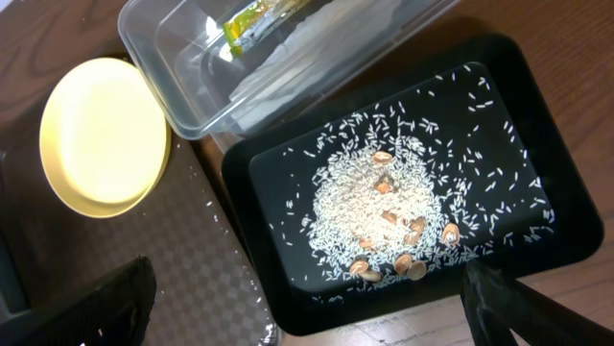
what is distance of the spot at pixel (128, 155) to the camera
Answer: Close to 36.9 centimeters.
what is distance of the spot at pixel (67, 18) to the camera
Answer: Close to 40.1 centimeters.
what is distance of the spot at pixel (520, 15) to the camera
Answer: Close to 26.6 centimeters.
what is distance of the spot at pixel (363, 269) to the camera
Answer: Close to 29.7 centimeters.
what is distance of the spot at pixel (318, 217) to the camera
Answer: Close to 31.0 centimeters.
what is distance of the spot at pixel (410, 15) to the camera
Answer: Close to 28.0 centimeters.
